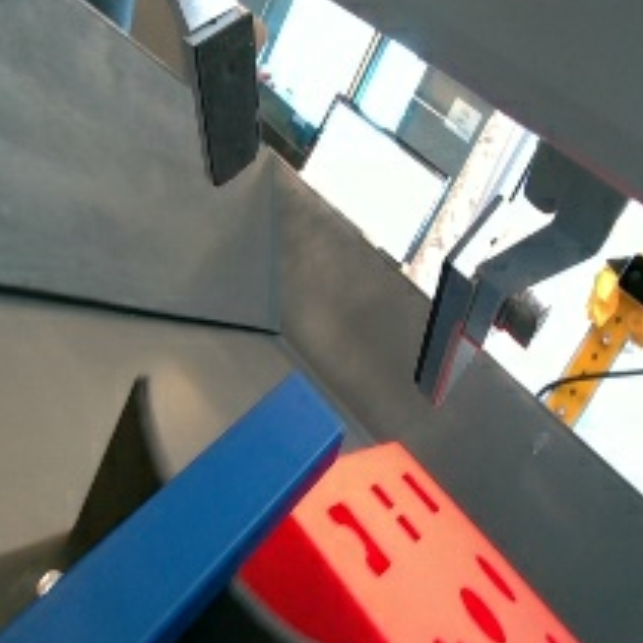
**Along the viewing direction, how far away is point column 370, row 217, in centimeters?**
249.3 cm

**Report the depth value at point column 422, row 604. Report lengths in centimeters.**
27.3 cm

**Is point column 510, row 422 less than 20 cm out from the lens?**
no

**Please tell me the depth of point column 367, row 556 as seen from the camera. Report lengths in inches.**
11.5 in

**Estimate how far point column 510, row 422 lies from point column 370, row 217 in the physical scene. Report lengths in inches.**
78.9 in

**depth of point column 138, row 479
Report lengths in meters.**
0.198 m

